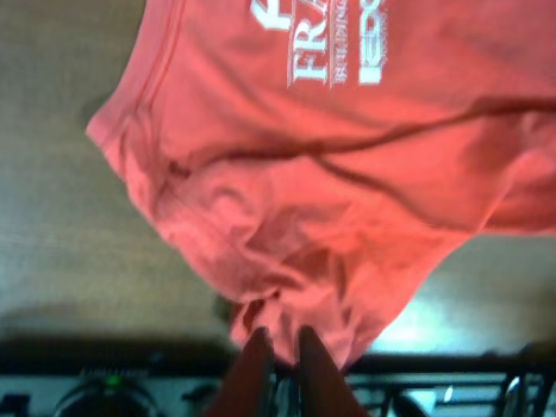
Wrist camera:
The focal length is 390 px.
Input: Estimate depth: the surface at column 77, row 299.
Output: Approx. 27.3 cm.
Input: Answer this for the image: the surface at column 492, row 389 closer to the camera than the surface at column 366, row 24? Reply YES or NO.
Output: NO.
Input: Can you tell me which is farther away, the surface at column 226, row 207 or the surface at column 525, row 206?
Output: The surface at column 525, row 206.
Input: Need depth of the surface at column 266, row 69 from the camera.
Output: Approx. 26.3 cm.
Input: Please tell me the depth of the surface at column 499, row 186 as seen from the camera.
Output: Approx. 30.6 cm.
